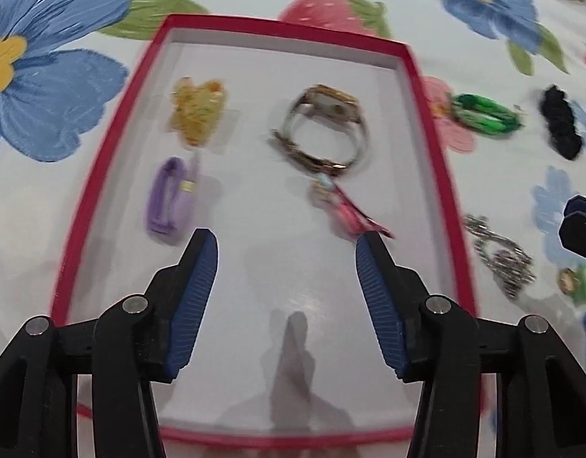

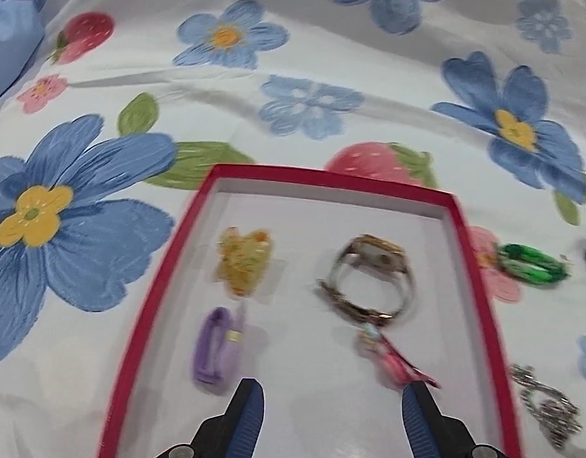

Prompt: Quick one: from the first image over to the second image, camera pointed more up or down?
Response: up

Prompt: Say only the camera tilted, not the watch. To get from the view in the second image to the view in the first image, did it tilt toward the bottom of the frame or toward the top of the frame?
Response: toward the bottom of the frame

